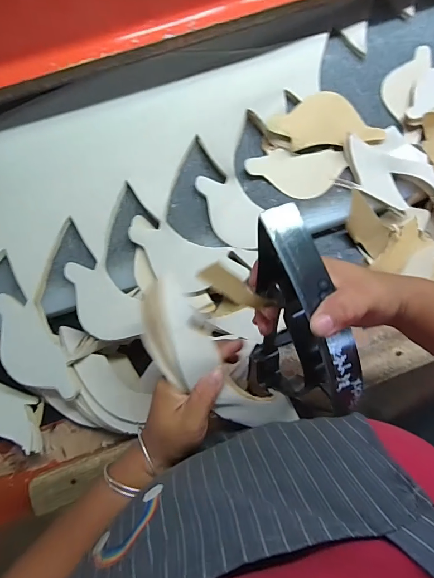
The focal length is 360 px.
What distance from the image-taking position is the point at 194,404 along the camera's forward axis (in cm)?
33.0

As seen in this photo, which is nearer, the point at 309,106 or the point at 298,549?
the point at 298,549

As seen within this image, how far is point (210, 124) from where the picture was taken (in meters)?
0.525

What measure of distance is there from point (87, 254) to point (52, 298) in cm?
7.5

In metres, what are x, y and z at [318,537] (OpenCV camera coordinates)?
(0.054, 0.132, 0.191)

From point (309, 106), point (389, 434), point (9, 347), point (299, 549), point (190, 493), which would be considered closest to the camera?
point (299, 549)

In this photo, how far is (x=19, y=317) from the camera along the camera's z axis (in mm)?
470

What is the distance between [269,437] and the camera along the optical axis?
28.5 centimetres

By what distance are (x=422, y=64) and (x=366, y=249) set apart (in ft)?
0.987

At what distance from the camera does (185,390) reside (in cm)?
34.0

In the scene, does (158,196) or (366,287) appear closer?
(366,287)

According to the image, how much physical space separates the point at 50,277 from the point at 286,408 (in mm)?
352

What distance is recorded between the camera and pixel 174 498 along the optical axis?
0.254m

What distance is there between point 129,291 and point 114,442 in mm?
196

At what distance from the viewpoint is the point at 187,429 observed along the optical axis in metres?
0.331

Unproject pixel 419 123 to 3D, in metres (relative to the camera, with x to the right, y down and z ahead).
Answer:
(0.288, -0.236, 0.511)

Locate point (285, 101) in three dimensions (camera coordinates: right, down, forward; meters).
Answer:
(0.099, -0.270, 0.516)

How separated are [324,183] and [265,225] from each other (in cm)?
28.9

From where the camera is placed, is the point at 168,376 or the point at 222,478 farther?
the point at 168,376

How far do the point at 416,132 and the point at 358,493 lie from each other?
20.20 inches

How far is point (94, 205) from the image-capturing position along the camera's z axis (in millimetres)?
502

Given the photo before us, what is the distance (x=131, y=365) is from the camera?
48.9cm

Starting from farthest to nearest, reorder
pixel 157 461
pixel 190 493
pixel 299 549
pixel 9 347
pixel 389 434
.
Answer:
1. pixel 9 347
2. pixel 157 461
3. pixel 389 434
4. pixel 190 493
5. pixel 299 549
